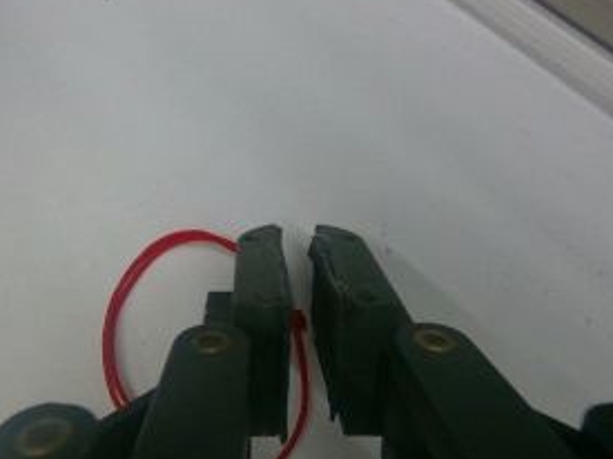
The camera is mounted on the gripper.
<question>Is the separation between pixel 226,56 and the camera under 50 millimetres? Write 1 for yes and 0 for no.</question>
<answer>0</answer>
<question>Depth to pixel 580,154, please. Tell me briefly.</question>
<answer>Roughly 122 millimetres from the viewpoint.</answer>
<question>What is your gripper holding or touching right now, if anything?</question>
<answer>A thin red cord loops around the left finger and seems to be touching it.</answer>
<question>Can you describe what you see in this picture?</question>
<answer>Two dark gripper fingers reach over a plain white surface, with a thin red cord curving around the left finger and a pale strip along the top right corner.</answer>
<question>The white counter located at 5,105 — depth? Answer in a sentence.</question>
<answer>The white counter located at 5,105 sits about 127 millimetres away.</answer>
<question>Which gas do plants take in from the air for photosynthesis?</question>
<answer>Carbon dioxide</answer>
